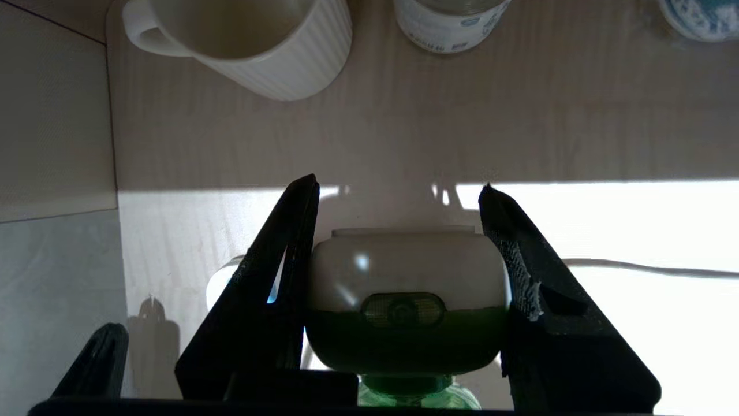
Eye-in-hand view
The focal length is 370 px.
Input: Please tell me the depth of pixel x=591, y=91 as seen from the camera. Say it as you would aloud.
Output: twenty-five centimetres
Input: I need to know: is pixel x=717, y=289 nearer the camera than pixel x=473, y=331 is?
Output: nope
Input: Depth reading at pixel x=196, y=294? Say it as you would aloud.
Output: twenty-nine centimetres
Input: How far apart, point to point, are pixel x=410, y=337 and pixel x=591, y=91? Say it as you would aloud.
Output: twenty-five centimetres
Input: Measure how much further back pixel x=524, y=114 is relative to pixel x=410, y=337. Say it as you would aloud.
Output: eighteen centimetres
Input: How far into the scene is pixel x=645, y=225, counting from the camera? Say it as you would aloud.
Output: twenty-six centimetres
